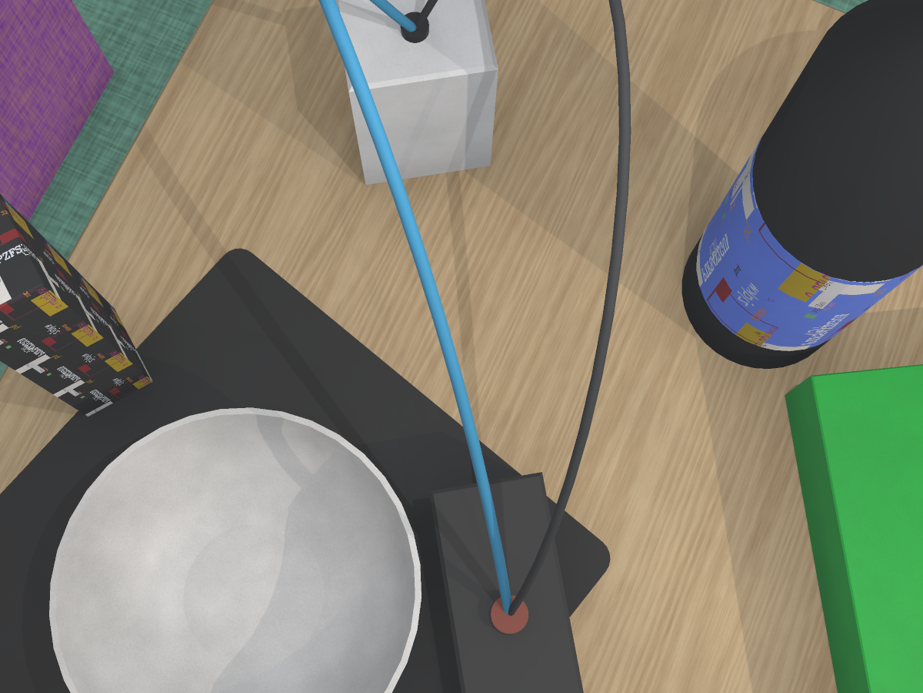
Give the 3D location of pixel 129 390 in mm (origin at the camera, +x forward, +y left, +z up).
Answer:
(617, 177, -24)

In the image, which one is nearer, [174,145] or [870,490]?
[870,490]

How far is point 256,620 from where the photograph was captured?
23.20 inches

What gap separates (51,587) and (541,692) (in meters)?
0.235

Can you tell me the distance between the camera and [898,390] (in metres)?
0.577

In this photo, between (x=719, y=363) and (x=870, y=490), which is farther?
(x=719, y=363)

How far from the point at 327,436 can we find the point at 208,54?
254mm

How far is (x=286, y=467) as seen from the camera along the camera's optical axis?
1.941ft

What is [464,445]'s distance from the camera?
617 millimetres

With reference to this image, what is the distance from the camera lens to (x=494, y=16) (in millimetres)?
681

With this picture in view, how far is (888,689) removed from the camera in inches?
21.31

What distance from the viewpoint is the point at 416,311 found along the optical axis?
636mm

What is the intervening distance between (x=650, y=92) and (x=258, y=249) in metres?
0.242

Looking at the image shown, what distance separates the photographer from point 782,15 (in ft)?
2.242

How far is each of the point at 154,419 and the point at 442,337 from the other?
0.872 ft

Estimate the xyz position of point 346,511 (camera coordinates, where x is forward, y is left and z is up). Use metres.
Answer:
(0.589, 0.059, -0.084)

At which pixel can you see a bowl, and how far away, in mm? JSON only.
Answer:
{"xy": [236, 565], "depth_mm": 596}

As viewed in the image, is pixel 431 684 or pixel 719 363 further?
pixel 719 363
